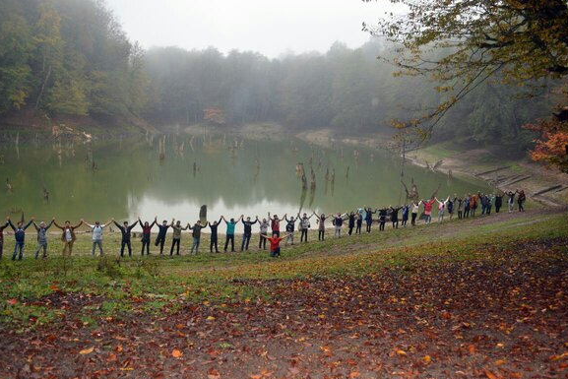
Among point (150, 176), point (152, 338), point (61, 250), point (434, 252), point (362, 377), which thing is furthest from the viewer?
point (150, 176)

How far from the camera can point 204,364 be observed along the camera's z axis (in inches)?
271

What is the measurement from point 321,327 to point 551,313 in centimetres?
413

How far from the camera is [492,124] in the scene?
179 feet

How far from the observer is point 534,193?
1583 inches

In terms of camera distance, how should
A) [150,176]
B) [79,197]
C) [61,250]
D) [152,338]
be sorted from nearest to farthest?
[152,338] → [61,250] → [79,197] → [150,176]

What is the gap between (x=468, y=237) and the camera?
19306mm

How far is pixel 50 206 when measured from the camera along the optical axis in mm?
31794

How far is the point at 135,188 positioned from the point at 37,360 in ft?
117

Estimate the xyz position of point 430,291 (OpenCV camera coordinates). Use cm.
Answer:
(324, 226, 1031)

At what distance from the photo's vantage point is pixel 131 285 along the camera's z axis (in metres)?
10.6

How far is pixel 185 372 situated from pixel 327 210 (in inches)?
1165

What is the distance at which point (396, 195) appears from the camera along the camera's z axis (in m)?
42.2

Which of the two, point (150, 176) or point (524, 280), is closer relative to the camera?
point (524, 280)

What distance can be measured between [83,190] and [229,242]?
2031 cm

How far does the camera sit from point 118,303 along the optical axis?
907 centimetres

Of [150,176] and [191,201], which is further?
[150,176]

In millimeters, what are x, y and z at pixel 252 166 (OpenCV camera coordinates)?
(-4026, -2889, 59173)

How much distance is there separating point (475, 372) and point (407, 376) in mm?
953

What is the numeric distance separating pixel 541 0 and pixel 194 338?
9.35m

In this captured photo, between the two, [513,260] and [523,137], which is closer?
[513,260]

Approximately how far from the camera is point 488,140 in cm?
5881

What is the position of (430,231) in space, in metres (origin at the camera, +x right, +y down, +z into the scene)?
(7.55, 2.18, 23.98)
